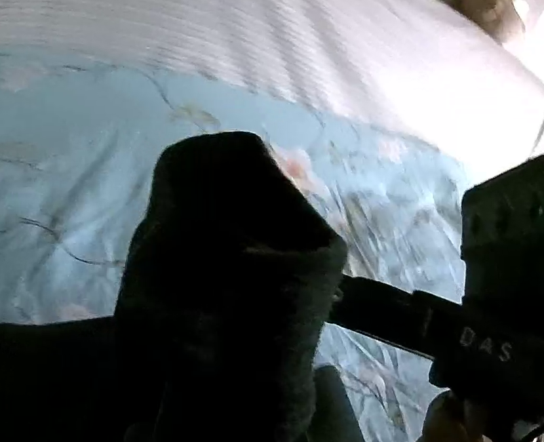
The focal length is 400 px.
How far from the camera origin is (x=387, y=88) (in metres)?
0.67

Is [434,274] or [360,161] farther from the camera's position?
[360,161]

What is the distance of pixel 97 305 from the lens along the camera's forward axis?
280 millimetres

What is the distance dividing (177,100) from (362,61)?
0.32 metres

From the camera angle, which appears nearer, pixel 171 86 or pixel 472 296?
pixel 472 296

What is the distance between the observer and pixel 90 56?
496 mm

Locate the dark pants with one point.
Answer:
(225,254)

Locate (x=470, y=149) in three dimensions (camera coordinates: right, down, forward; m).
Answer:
(0.435, -0.170, 0.804)

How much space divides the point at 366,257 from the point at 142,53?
0.41 metres

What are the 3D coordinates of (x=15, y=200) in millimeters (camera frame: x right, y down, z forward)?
(-230, -26, 315)

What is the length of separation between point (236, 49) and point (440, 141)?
1.462ft

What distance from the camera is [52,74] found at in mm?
450

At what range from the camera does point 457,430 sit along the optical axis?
0.14 metres

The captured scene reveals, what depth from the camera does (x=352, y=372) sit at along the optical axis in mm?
328

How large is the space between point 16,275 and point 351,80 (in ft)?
1.89

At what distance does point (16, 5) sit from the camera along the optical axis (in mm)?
417

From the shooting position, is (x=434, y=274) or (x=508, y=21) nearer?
(x=434, y=274)

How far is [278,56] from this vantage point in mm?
586
